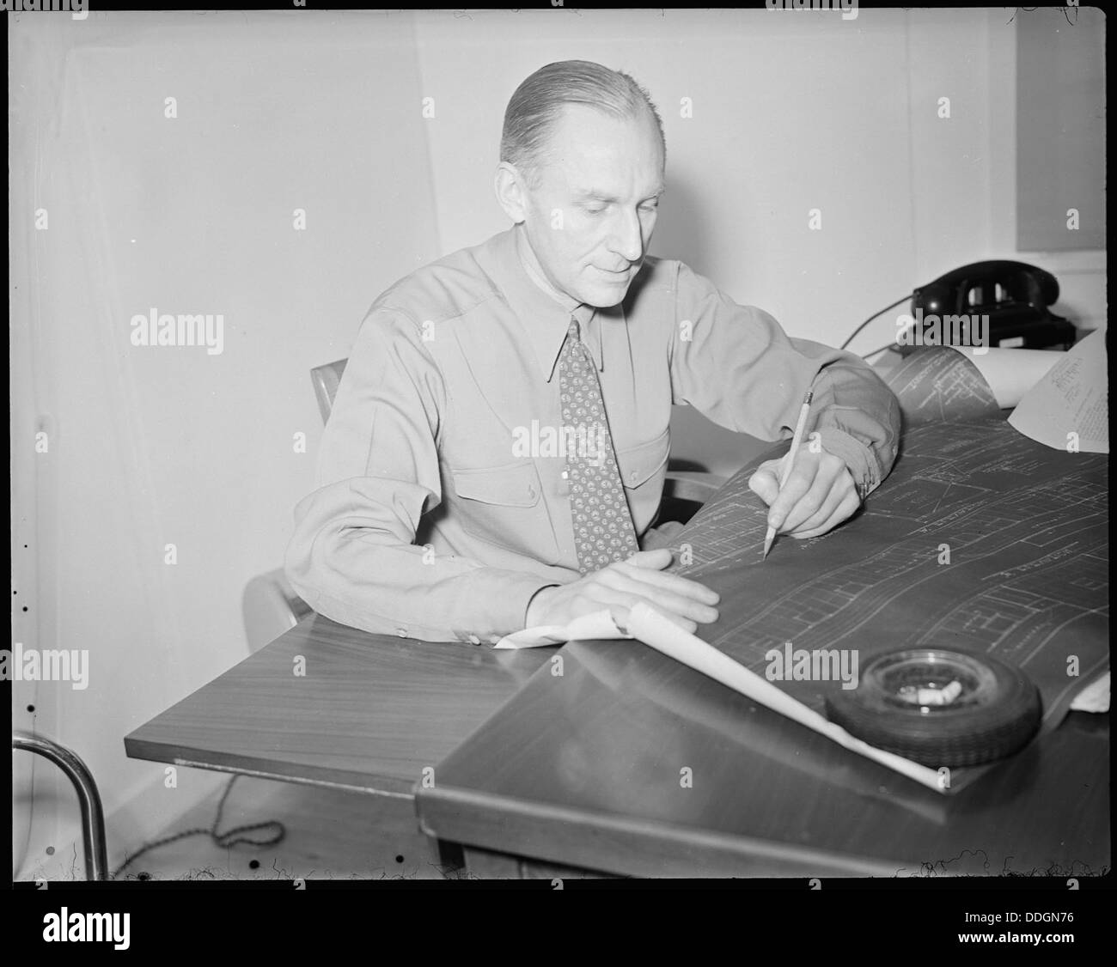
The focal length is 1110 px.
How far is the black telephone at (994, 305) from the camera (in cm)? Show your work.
Opposite edges: (912, 326), (1077, 333)
Real span across the line of sight ≈ 35.9 cm
Span in the image = sqrt((1077 - 912)^2 + (333 - 326)^2) = 165 px
Distance from the camera = focal length * real span / span in the image = 1110 * 35.9 / 165 = 241.5 cm
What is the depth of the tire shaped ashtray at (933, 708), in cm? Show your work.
Opposite edges: (858, 678), (1035, 737)
Real span across the line of sight ≈ 14.0 cm
Span in the image = sqrt((1035 - 858)^2 + (737 - 678)^2) = 187 px
Distance from the camera = focal length * real span / span in the image = 1110 * 14.0 / 187 = 83.1 cm
